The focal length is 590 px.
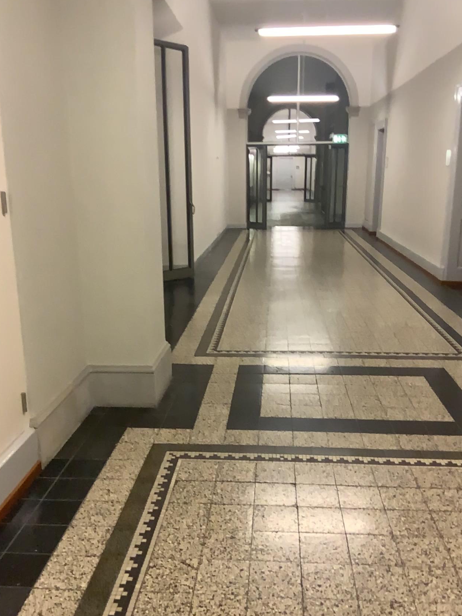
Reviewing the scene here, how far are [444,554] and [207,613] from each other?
1.00 meters

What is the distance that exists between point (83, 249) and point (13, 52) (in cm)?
127

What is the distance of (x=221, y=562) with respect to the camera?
2.32 meters

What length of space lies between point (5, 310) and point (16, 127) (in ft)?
2.80

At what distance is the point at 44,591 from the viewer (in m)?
2.18

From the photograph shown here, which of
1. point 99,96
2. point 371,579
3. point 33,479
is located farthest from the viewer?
point 99,96

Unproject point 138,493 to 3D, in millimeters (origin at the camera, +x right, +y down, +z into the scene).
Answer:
(-444, 893, 2829)

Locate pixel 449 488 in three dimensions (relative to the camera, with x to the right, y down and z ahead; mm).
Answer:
(1076, 886, 2865)

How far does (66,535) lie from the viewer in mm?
2504

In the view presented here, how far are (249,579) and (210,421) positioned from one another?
147cm

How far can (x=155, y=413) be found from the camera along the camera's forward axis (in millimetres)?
3791

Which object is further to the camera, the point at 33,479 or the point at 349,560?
the point at 33,479

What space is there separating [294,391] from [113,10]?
264cm

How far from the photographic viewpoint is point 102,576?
7.39 feet

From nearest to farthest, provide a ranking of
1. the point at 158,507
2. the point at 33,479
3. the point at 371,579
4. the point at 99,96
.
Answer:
the point at 371,579
the point at 158,507
the point at 33,479
the point at 99,96

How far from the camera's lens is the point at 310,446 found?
10.8 feet

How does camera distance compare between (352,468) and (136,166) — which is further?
(136,166)

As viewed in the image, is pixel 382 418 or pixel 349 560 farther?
pixel 382 418

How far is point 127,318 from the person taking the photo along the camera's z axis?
150 inches

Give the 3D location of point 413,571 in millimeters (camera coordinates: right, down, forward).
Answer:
(709, 1023, 2261)

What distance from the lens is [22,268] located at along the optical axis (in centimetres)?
282

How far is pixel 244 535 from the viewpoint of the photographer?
2500 millimetres

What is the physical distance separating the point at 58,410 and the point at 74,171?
143 cm
